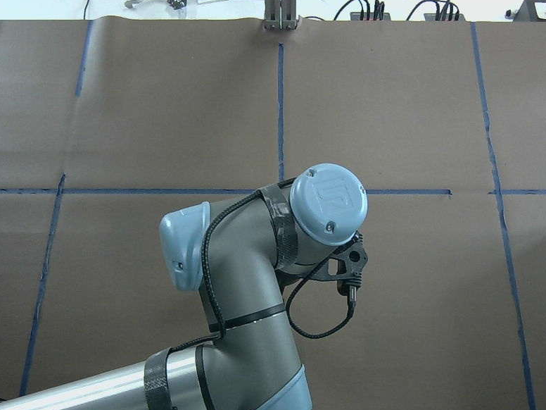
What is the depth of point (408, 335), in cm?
80.5
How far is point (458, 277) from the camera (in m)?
0.843
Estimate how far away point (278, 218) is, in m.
0.458
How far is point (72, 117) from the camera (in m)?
0.945
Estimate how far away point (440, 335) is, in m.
0.807
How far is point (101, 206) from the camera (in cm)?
89.0
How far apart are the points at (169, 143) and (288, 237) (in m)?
0.556
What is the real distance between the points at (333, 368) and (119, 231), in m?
0.437
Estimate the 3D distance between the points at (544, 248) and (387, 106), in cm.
39.3
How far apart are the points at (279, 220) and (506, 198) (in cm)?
59.9
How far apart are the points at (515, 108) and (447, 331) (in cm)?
47.7
